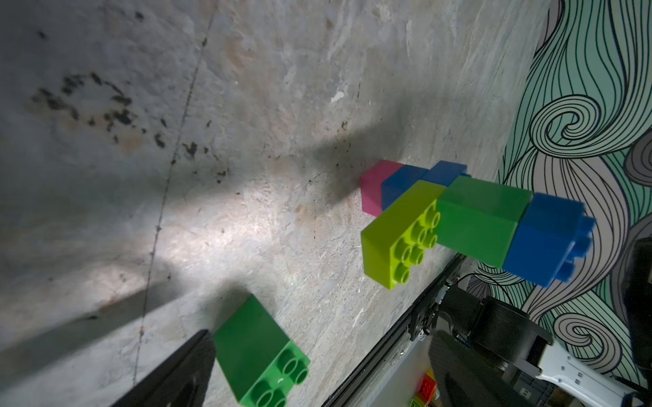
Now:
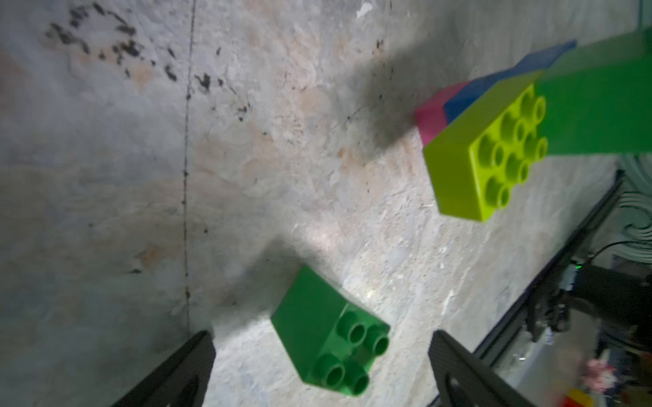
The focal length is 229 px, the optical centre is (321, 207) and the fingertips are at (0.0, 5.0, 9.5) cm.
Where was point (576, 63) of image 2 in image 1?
[461, 197]
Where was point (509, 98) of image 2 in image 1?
[420, 209]
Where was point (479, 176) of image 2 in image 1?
[393, 263]
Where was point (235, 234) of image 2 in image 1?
[195, 278]
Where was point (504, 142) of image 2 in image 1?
[412, 241]
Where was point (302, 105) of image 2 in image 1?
[274, 171]
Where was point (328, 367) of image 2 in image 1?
[261, 392]
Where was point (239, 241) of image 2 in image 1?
[198, 284]
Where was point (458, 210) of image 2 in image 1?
[376, 277]
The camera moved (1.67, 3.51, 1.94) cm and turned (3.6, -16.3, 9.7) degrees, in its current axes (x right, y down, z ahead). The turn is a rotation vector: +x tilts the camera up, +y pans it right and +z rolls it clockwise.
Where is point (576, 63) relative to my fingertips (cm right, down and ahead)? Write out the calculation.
In image 1: (461, 197)
Lens distortion: small
With the camera's turn undone = (461, 197) rotated by (-3.6, 16.3, -9.7) degrees = (568, 175)
Shift in y = 175 − 63 = 112 px
Pixels from centre = 175 − 207 = -32 px
Depth = (focal length × move down − pixels from centre × move ahead) / shift = (229 × 3.51 − (-32) × 1.94) / 112 = (803.79 − (-62.08)) / 112 = 865.87 / 112 = 7.7 cm
Right of the camera ≈ 8.6 cm
Down from the camera ≈ -4.6 cm
Offset = (right, down, depth) − fingertips = (8.6, -4.6, 7.7) − (0.0, 5.0, 9.5) = (8.6, -9.6, -1.8) cm
Between the fingers? no
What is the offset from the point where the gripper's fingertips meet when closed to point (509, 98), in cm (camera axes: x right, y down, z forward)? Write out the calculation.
In image 1: (420, 209)
Lens distortion: small
With the camera's turn undone = (420, 209) rotated by (-3.6, 16.3, -9.7) degrees = (511, 199)
Shift in y = 199 − 98 = 101 px
Pixels from centre = 199 − 207 = -8 px
Depth = (focal length × move down − pixels from centre × move ahead) / shift = (229 × 3.51 − (-8) × 1.94) / 101 = (803.79 − (-15.52)) / 101 = 819.31 / 101 = 8.1 cm
Right of the camera ≈ 6.7 cm
Down from the camera ≈ -3.7 cm
Offset = (right, down, depth) − fingertips = (6.7, -3.7, 8.1) − (0.0, 5.0, 9.5) = (6.7, -8.7, -1.4) cm
Between the fingers? no
